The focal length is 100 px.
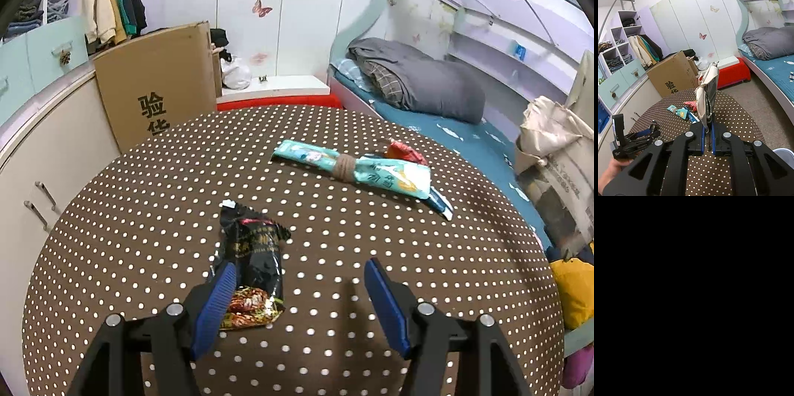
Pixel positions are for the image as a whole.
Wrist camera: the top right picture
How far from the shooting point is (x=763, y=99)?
3.281ft

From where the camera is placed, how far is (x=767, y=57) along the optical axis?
2.664 ft

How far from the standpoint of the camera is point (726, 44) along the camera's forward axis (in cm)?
138.7

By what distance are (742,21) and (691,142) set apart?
5.746 ft

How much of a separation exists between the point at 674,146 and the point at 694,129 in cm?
3.1

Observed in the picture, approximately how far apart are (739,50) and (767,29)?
63.5cm

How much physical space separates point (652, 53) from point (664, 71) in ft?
1.417

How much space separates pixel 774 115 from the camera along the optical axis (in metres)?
0.778

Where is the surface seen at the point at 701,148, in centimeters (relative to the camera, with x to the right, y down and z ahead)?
(0.3, 3.9, 6.9)

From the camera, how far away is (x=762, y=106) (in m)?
0.947

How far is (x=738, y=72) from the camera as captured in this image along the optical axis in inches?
51.15

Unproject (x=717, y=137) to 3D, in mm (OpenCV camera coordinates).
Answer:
(17, 35, 79)

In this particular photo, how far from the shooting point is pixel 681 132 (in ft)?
0.931

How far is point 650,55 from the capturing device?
116.9cm

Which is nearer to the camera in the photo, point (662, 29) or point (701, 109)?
point (701, 109)

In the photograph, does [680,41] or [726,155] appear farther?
[680,41]

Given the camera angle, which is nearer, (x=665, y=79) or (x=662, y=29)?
(x=665, y=79)
